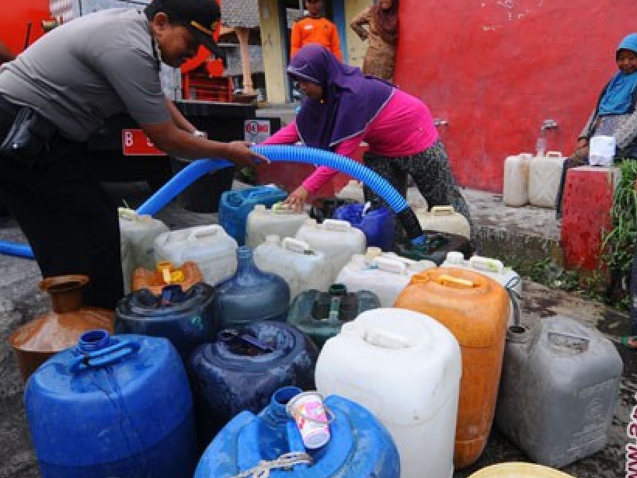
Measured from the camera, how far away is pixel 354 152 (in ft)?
11.2

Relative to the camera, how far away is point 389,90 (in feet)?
10.6

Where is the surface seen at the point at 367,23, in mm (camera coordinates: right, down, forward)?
(679, -2955, 6655)

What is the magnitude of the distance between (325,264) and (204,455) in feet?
4.43

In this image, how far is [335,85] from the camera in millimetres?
3074

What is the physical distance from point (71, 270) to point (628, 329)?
2929mm

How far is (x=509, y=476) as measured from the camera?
121 centimetres

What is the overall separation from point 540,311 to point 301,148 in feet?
5.76

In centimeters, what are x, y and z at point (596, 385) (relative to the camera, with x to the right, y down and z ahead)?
(95, 50, 168)

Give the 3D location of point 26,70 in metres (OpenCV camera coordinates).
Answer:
(-1.24, -0.72, 2.14)

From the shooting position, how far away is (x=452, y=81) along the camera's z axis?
18.8 feet

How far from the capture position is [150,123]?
6.97ft

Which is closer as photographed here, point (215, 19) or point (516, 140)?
point (215, 19)

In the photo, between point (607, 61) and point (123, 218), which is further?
point (607, 61)

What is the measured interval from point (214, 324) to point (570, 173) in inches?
107

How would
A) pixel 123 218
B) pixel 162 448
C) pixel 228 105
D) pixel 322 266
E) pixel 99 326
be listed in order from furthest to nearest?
pixel 228 105 → pixel 123 218 → pixel 322 266 → pixel 99 326 → pixel 162 448

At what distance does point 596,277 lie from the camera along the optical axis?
3.28 meters

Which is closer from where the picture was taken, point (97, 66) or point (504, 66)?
point (97, 66)

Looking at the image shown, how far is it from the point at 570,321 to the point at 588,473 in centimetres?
53

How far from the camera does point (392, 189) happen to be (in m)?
2.81

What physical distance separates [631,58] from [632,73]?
127 millimetres

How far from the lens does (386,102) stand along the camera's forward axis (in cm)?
318

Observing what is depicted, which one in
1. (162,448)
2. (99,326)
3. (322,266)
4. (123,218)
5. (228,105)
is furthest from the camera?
(228,105)
